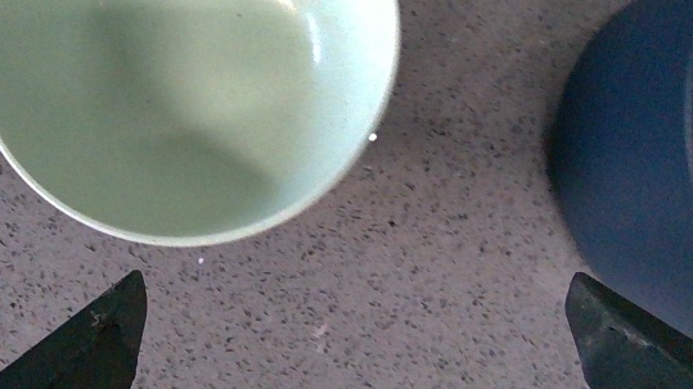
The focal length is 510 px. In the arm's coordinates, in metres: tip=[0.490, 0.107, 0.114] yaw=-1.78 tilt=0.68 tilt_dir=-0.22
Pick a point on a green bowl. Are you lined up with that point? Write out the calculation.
Green bowl: at (183, 17)
Going straight down, the gripper lands at: (317, 268)
Offset right in the image ≈ -0.057 m
Offset up in the image ≈ 0.101 m
Image right, in the arm's axes = (cos(yaw), sin(yaw)) = (cos(-1.78), sin(-1.78)) = (-0.208, -0.978)
Image up, in the arm's axes = (-sin(yaw), cos(yaw)) = (0.978, -0.208)
Move = offset right × image right + offset up × image up = -0.057 × (-0.208, -0.978) + 0.101 × (0.978, -0.208) = (0.111, 0.035) m
Target = tip + move = (0.490, 0.107) + (0.111, 0.035) = (0.601, 0.142) m
Length of the move = √(0.111² + 0.035²) = 0.116 m
Lined up (within 0.02 m)? 0.116 ≥ 0.02, so no
